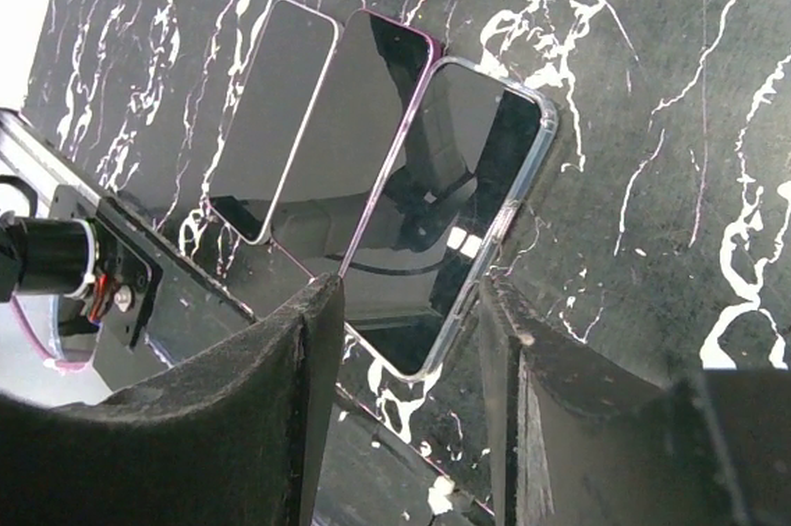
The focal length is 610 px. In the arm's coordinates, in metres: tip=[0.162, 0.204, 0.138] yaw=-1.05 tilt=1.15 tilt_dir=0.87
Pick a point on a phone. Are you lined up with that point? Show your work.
Phone: at (301, 34)
Where the gripper would land if lowered vertically: (606, 293)
Gap right in the picture ≈ -0.174 m
Gap up in the picture ≈ 0.159 m
Picture right, in the arm's axes = (cos(yaw), sin(yaw)) = (cos(-1.05), sin(-1.05)) = (0.498, -0.867)
Picture up, in the arm's axes = (-sin(yaw), cos(yaw)) = (0.867, 0.498)
Move = gap right × picture right + gap up × picture up = -0.174 × (0.498, -0.867) + 0.159 × (0.867, 0.498) = (0.051, 0.230) m
Goal = tip + move = (0.162, 0.204) + (0.051, 0.230) = (0.213, 0.434) m
Distance to move = √(0.051² + 0.230²) = 0.236 m
Lined up (within 0.02 m)? 0.236 ≥ 0.02, so no
